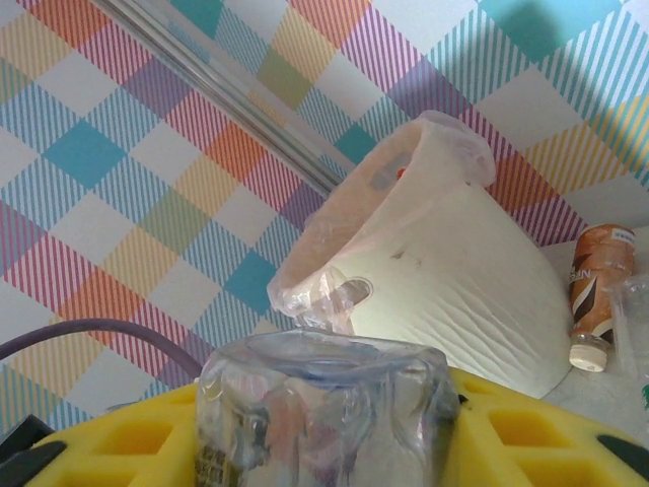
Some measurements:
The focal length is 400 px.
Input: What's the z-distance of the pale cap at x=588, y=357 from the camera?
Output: 16.1 inches
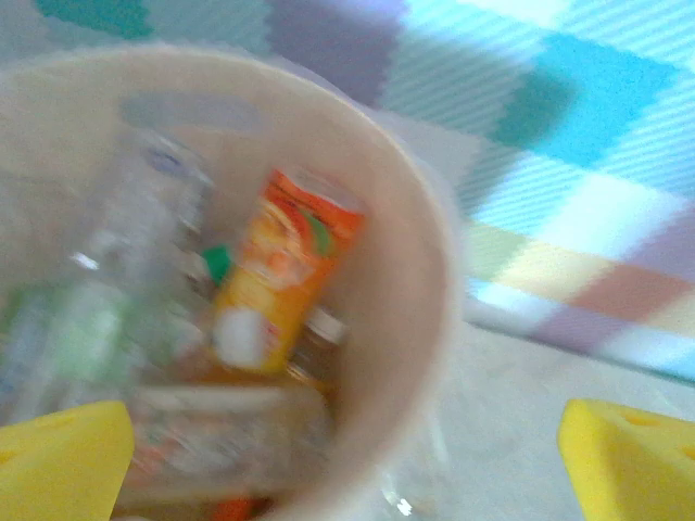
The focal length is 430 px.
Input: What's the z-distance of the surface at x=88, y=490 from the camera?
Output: 3.3 inches
